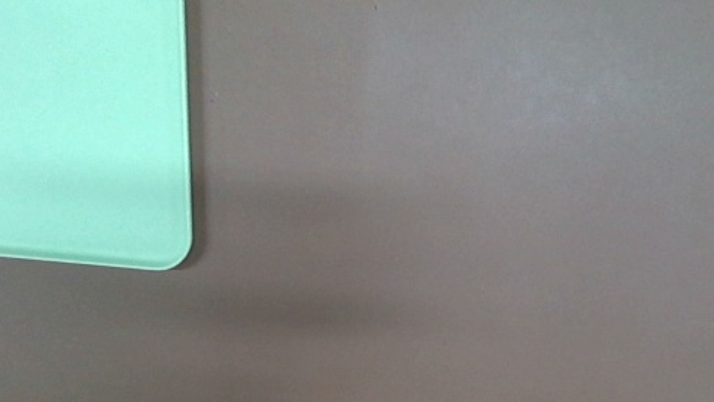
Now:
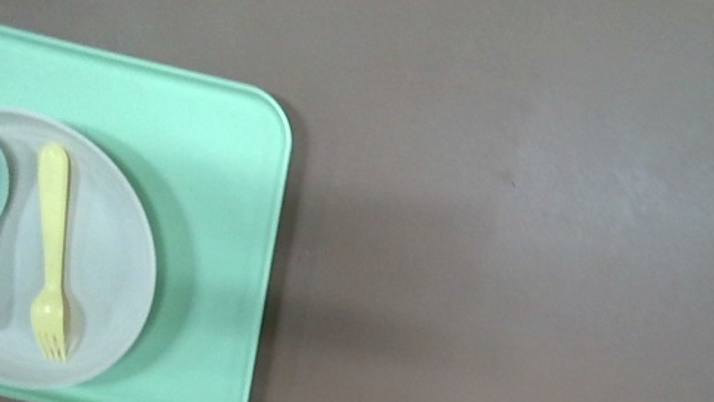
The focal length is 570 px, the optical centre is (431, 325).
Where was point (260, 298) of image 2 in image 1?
[185, 138]
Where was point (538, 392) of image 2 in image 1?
[428, 187]
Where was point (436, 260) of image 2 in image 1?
[324, 83]
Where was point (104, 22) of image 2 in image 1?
out of view
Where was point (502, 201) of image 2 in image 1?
[369, 23]
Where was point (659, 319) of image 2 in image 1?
[515, 108]
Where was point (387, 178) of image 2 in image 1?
[271, 16]
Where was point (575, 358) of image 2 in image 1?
[453, 153]
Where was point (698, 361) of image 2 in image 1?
[554, 140]
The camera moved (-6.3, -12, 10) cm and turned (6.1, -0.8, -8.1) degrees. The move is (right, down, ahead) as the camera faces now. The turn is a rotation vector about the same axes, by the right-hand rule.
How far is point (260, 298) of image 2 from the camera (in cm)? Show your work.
In image 1: (185, 138)
Lens distortion: small
Without the rotation = (185, 138) rotated by (-6.1, 0.8, 8.1) degrees = (225, 173)
Shift in y = 173 − 298 = -125 px
Pixels from centre = 173 − 325 = -152 px
Depth = (focal length × move down − pixels from centre × move ahead) / shift = (570 × (-12) − (-152) × 10) / (-125) = (-6840 − (-1520)) / (-125) = -5320 / (-125) = 42.6 cm
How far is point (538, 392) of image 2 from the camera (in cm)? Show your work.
In image 1: (428, 187)
Lens distortion: small
Without the rotation = (428, 187) rotated by (-6.1, 0.8, 8.1) degrees = (451, 251)
Shift in y = 251 − 392 = -141 px
Pixels from centre = 251 − 325 = -74 px
Depth = (focal length × move down − pixels from centre × move ahead) / shift = (570 × (-12) − (-74) × 10) / (-141) = (-6840 − (-740)) / (-141) = -6100 / (-141) = 43.3 cm
